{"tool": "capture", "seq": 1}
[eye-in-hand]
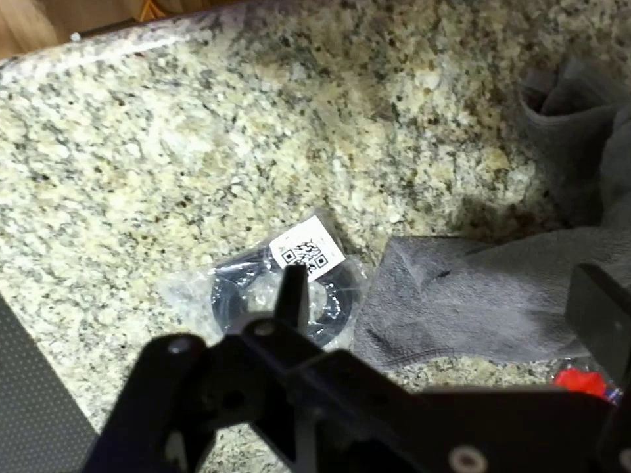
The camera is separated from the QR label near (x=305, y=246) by 0.419 m.
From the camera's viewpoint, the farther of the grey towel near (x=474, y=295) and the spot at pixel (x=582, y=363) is the spot at pixel (x=582, y=363).
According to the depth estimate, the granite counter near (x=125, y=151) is 0.411 m from the camera.
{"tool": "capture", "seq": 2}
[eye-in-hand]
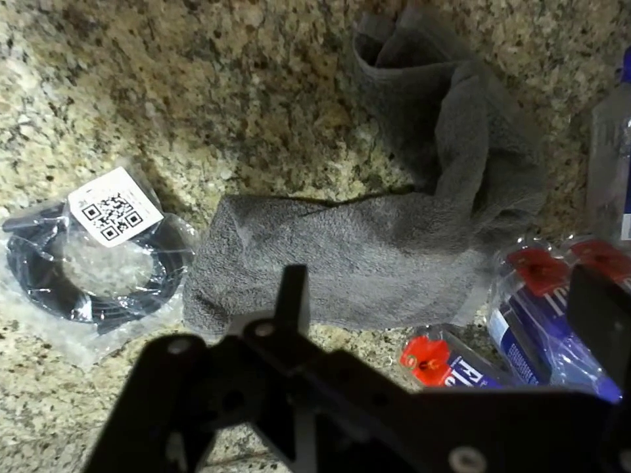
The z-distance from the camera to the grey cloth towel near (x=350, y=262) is 0.348 m.
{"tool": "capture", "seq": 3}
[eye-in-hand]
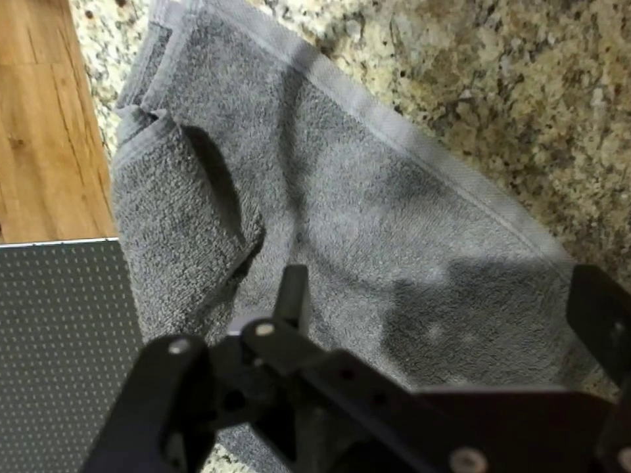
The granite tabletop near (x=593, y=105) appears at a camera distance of 0.312 m.
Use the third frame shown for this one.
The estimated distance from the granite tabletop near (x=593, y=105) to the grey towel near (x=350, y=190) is 0.174 m.
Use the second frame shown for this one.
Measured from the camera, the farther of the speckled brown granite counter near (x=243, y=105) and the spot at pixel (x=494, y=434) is the speckled brown granite counter near (x=243, y=105).
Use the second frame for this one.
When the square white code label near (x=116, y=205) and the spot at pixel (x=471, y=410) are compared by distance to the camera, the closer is the spot at pixel (x=471, y=410).
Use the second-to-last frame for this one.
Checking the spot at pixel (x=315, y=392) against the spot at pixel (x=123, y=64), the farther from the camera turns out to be the spot at pixel (x=123, y=64).
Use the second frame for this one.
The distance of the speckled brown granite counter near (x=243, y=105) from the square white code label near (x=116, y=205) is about 0.123 m.
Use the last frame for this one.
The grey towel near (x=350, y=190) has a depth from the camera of 0.337 m.
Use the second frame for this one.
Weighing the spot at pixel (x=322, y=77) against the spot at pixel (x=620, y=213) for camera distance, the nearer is the spot at pixel (x=322, y=77).
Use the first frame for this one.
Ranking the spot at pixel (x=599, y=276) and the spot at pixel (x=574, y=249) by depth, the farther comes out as the spot at pixel (x=574, y=249).
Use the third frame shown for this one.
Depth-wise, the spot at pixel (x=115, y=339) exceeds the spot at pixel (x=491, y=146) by 1.065 m.
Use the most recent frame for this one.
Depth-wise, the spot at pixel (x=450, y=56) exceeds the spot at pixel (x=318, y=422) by 0.213 m.
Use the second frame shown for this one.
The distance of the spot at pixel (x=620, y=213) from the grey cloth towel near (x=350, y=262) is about 0.283 m.
